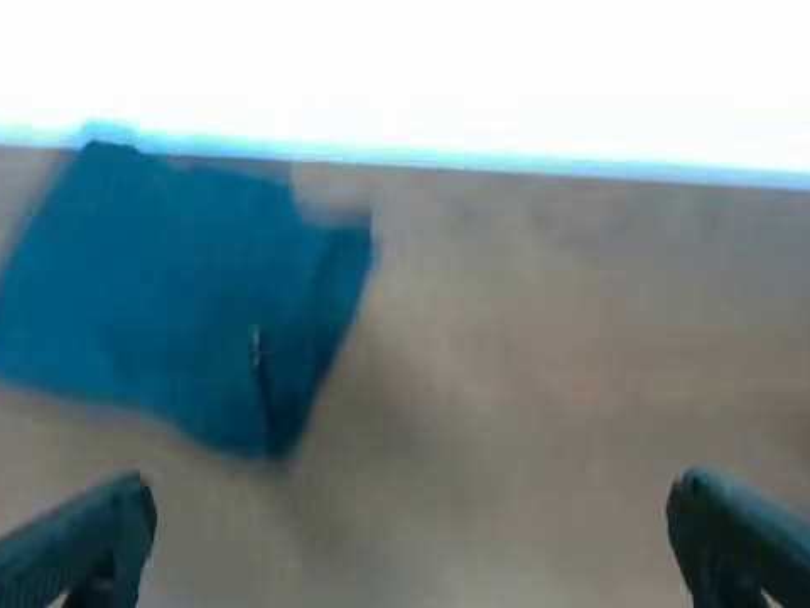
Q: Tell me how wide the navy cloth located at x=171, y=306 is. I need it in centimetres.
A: 27.2
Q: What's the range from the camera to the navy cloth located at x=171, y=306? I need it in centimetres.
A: 45.0
